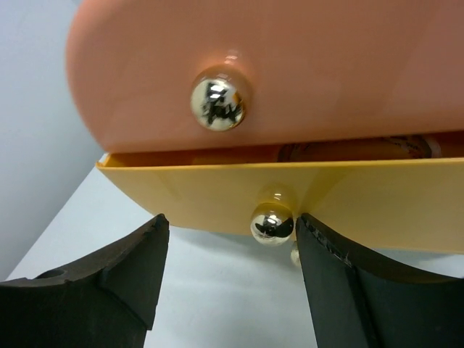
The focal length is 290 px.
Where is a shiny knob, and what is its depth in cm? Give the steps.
Location: (271, 225)
Opposite edges: (250, 221), (293, 227)
Size in the image = √((293 − 250)² + (227 − 221)²) = 43 px
Real size ≈ 2.1 cm
Distance = focal length × real size ÷ size in the image = 290 × 2.1 ÷ 43 = 14.2 cm
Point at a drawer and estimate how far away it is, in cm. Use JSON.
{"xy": [402, 203], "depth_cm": 11.7}
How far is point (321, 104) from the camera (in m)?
0.099
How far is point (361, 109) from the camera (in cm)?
9.7
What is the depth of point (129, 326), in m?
0.092
